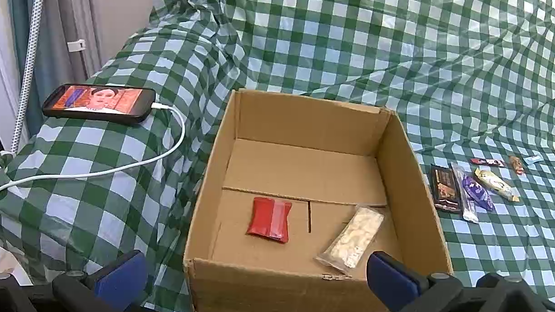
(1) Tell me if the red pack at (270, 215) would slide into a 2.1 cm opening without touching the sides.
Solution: no
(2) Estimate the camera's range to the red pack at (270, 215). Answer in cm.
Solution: Around 46.7 cm.
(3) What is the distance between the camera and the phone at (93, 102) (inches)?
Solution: I'd estimate 16.4 in.
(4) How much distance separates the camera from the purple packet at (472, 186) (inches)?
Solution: About 20.8 in.
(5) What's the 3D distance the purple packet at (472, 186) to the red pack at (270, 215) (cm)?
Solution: My estimate is 38.0 cm.
